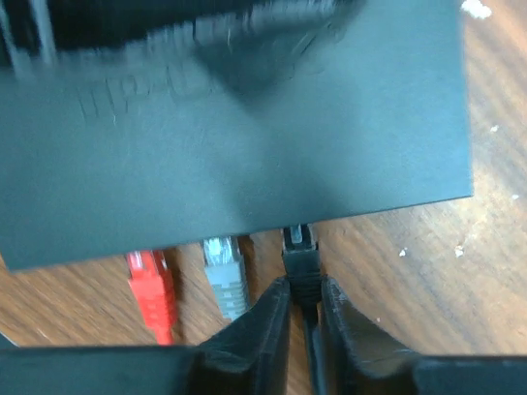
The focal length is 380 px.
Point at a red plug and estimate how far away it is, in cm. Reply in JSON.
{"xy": [150, 281], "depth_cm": 14.2}
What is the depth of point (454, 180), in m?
0.12
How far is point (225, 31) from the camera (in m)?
0.11
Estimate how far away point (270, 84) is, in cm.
10.9
